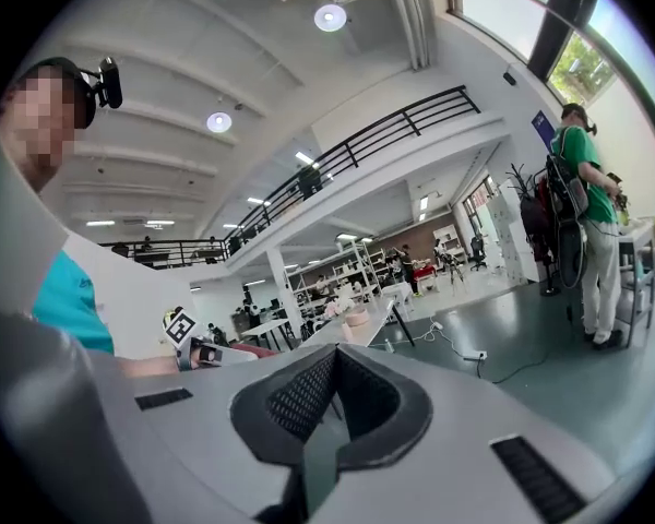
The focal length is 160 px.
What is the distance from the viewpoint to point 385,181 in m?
2.487

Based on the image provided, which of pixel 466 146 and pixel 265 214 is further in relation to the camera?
pixel 265 214

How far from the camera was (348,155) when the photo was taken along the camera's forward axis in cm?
298.1

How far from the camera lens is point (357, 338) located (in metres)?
1.070

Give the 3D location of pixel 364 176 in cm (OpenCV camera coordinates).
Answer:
(61.4, -148.1, 260.4)

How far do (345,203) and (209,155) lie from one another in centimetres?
526.0

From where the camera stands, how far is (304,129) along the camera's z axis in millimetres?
3541

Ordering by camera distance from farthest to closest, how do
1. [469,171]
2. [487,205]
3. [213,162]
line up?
[213,162] > [469,171] > [487,205]

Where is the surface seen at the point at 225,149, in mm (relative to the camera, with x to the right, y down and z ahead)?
(-3480, -3767, 4465)

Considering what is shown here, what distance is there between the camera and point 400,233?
19.915 feet

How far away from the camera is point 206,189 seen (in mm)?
5594

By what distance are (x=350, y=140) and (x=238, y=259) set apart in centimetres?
436.5

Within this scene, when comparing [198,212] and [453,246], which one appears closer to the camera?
[453,246]

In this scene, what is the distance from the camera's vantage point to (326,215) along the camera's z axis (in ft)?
10.278

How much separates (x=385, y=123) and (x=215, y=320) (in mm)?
7469

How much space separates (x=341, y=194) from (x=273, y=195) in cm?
201.3

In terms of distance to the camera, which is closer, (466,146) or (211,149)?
(466,146)

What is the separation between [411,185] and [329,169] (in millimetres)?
1908

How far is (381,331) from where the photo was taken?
268.0 cm

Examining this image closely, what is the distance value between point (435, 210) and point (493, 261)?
2945 millimetres

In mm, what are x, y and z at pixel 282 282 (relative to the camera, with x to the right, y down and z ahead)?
(-1112, 493, 3970)

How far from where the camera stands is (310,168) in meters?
3.429

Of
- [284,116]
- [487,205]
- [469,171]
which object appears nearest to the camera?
[487,205]
